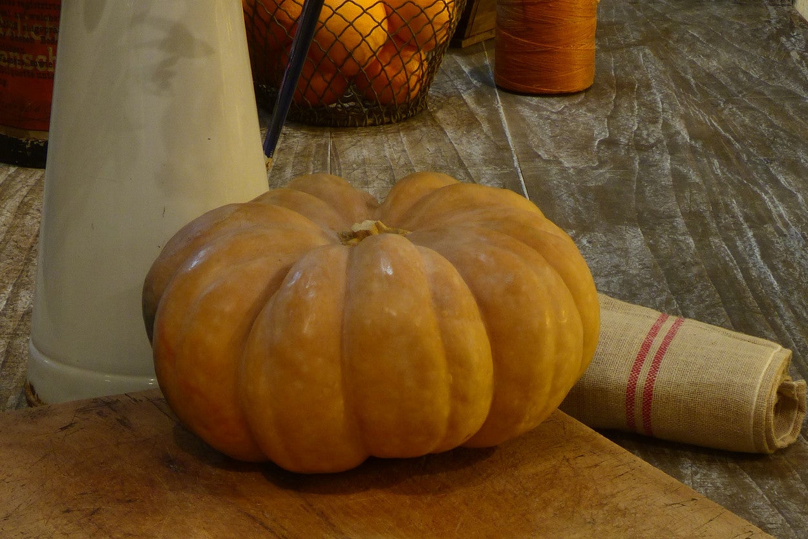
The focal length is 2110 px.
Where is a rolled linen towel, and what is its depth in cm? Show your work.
Position in the image: (688, 384)
Edges: (591, 362), (805, 407)
Span in pixels = sqrt((805 - 591)^2 + (407 - 362)^2) = 219 px
Actual span: about 13.8 cm
Distance from the camera = focal length * actual span / span in pixels = 2110 * 13.8 / 219 = 133.0 cm
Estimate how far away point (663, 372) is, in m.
1.319
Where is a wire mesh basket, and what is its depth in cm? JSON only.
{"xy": [359, 32], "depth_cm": 178.5}
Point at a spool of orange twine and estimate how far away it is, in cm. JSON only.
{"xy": [545, 15], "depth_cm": 191.8}
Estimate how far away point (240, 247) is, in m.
1.214
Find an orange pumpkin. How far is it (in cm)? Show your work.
Position in the image: (370, 320)
Edges: (151, 336), (596, 304)
Span in pixels = sqrt((596 - 151)^2 + (336 - 304)^2) = 446 px
Actual span: about 25.6 cm
Distance from the camera = focal length * actual span / span in pixels = 2110 * 25.6 / 446 = 121.1 cm
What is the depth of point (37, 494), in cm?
120.9
